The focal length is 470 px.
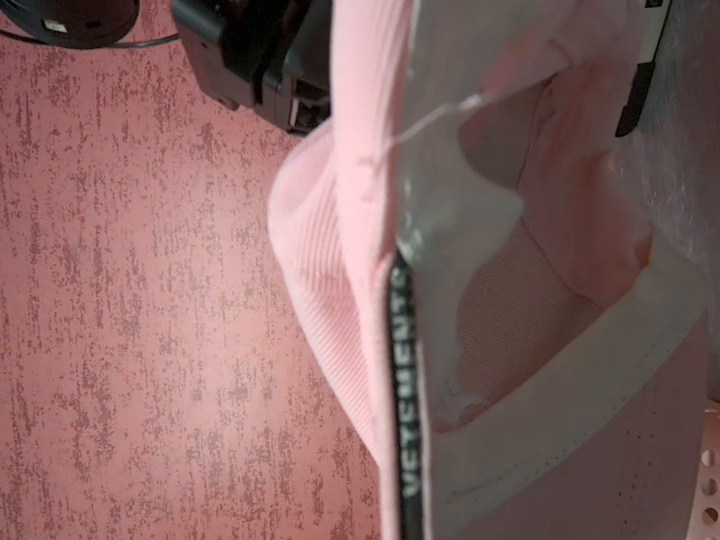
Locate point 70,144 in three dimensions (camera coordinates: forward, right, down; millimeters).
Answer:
(627, -347, -139)

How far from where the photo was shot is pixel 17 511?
2.027 feet

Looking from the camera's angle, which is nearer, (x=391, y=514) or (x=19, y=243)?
(x=391, y=514)

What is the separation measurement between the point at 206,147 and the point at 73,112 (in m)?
0.174

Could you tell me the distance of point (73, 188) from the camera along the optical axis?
2.043ft

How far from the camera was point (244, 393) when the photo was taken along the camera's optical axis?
1.875 ft

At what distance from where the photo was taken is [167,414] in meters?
0.587

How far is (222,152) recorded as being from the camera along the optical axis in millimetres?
591

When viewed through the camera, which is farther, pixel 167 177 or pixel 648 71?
pixel 167 177

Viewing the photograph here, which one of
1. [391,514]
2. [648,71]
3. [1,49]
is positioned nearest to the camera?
[391,514]

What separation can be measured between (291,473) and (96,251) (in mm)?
346

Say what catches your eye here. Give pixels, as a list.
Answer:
- black lettered band (409, 403)
- white sweatband (580, 397)

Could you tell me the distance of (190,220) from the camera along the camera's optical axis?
1.947 ft

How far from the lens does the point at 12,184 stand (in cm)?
63.8

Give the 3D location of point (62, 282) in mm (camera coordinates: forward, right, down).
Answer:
(619, -359, 18)

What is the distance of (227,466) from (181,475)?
0.059 meters

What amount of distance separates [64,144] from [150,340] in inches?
9.72

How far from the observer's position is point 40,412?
24.29 inches
